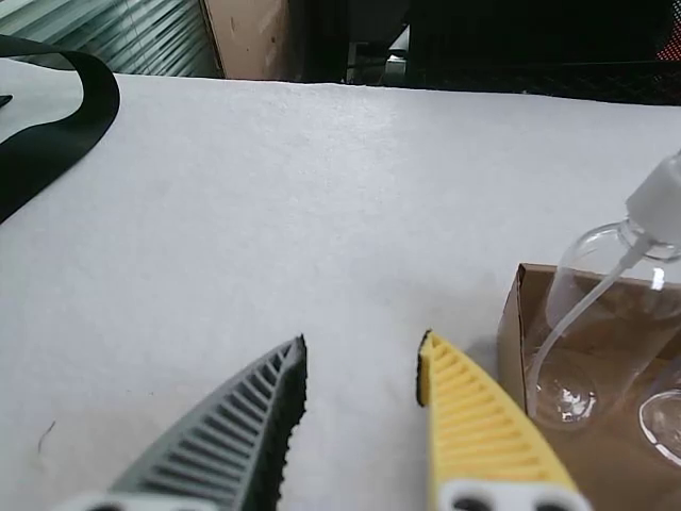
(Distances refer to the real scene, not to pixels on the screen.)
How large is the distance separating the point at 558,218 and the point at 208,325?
24.5 centimetres

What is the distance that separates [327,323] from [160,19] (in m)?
0.87

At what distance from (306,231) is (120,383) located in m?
0.15

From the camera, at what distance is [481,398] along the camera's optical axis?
10.5cm

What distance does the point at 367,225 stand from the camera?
1.106 ft

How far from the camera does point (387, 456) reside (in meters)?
0.23

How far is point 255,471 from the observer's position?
8.5cm

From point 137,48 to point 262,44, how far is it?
38.9cm

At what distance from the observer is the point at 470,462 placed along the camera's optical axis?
8.9cm

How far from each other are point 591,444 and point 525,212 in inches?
6.64

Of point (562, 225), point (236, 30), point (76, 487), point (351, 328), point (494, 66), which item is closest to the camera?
point (76, 487)

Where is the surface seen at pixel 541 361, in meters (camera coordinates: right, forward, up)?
(0.085, 0.204, -0.045)

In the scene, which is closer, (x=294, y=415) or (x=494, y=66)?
(x=294, y=415)

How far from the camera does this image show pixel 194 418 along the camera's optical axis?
9.4cm

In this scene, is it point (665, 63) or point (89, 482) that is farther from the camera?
point (665, 63)

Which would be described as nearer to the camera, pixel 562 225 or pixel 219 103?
pixel 562 225

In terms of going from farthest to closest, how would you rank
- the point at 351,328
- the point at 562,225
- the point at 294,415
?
1. the point at 562,225
2. the point at 351,328
3. the point at 294,415

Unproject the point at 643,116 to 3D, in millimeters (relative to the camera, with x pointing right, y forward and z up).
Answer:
(268, 427, 124)

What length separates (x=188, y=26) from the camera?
948 millimetres

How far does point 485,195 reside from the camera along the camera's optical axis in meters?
0.36

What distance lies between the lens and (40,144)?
15.08 inches

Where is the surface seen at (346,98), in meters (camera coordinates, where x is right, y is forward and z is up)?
(0.005, 0.462, 0.152)

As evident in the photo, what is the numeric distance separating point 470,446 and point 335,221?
0.844ft
